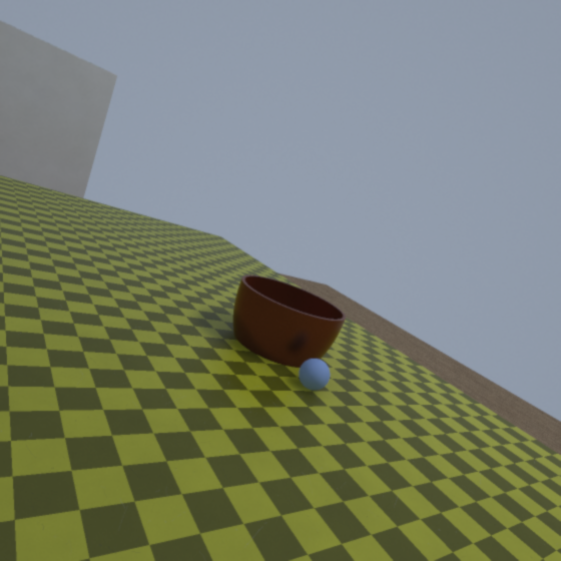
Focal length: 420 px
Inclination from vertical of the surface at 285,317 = 2 degrees
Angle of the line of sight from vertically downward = 80 degrees
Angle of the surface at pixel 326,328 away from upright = 2 degrees
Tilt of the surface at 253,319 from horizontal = 82 degrees
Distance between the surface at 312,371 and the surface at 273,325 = 8 centimeters
